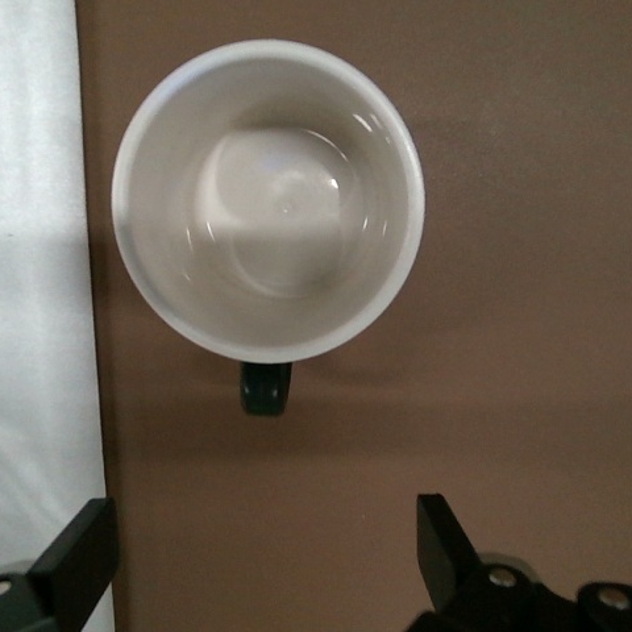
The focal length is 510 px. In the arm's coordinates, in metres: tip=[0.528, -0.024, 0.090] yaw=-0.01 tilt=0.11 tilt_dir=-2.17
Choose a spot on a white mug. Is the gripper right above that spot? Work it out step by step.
White mug: pixel (270, 199)
Going straight down, the gripper lands at: (290, 396)
Offset right in the image ≈ -0.008 m
Offset up in the image ≈ 0.098 m
Image right, in the arm's axes = (cos(yaw), sin(yaw)) = (cos(-0.01), sin(-0.01)) = (1.000, -0.010)
Image up, in the arm's axes = (-sin(yaw), cos(yaw)) = (0.010, 1.000)
Move = offset right × image right + offset up × image up = -0.008 × (1.000, -0.010) + 0.098 × (0.010, 1.000) = (-0.007, 0.098) m
New position = tip + move = (0.528, -0.024) + (-0.007, 0.098) = (0.521, 0.074) m
Distance to move = √((-0.007)² + 0.098²) = 0.098 m
Lined up (within 0.02 m)? 0.098 ≥ 0.02, so no
